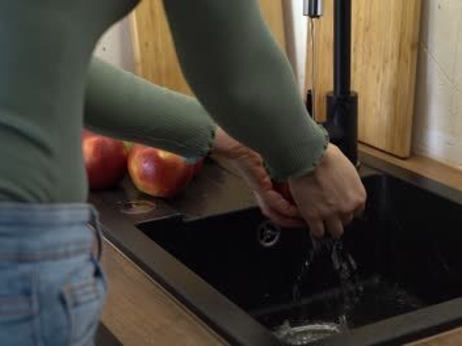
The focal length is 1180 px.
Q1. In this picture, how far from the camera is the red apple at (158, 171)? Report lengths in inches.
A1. Roughly 55.3 in.

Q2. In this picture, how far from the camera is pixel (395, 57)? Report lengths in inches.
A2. Roughly 60.9 in.

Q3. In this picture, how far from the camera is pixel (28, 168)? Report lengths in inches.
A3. Roughly 33.0 in.

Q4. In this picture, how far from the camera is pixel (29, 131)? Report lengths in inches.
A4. Roughly 32.8 in.

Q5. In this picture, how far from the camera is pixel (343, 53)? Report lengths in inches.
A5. Roughly 58.6 in.

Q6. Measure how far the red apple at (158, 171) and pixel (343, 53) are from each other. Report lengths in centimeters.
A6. Roughly 28.3 cm.

